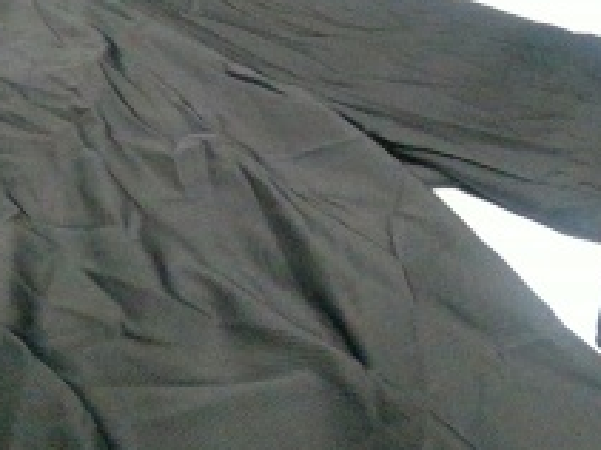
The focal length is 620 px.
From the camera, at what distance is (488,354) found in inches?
7.58

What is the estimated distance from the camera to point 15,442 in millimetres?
139

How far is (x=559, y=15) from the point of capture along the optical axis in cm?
40.7

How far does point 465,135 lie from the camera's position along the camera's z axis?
277mm

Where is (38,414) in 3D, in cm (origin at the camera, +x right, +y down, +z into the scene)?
(-6.3, 4.6, 14.6)

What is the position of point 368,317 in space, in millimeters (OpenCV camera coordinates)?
(20, 27, 190)

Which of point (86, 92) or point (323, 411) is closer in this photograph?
point (323, 411)

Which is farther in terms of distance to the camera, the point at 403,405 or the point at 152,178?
the point at 152,178

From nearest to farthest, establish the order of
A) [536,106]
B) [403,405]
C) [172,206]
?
[403,405] → [172,206] → [536,106]

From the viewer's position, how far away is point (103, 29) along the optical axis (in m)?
0.27

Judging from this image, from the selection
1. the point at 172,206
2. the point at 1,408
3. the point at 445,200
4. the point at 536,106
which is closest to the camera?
the point at 1,408

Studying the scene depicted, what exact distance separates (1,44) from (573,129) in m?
0.26

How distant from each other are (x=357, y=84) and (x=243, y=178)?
94 mm

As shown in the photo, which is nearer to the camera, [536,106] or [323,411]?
[323,411]

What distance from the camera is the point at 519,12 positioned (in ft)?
1.30

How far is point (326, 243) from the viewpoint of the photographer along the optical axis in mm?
207

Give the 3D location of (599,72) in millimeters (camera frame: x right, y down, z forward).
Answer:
(164, -85, 351)

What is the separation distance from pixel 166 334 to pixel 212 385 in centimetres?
1.9

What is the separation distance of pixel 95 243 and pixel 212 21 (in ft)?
0.52

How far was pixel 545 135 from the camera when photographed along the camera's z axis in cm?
29.2

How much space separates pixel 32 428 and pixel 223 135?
0.13 metres

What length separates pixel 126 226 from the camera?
19.5cm

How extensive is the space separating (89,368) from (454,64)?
24.5 centimetres
